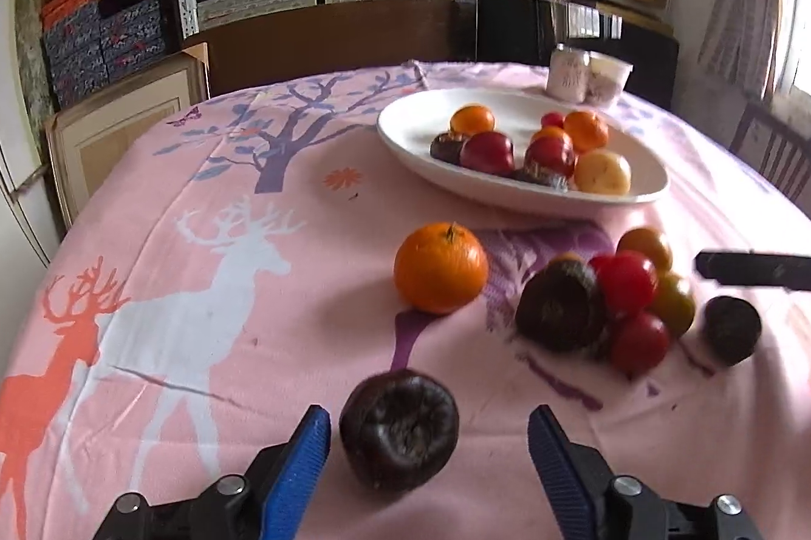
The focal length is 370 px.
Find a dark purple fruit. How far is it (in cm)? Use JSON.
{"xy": [399, 430], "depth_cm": 11.3}
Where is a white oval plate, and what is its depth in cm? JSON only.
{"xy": [410, 124], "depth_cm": 31.0}
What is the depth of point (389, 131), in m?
0.265
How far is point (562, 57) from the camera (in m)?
0.434
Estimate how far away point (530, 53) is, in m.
2.162
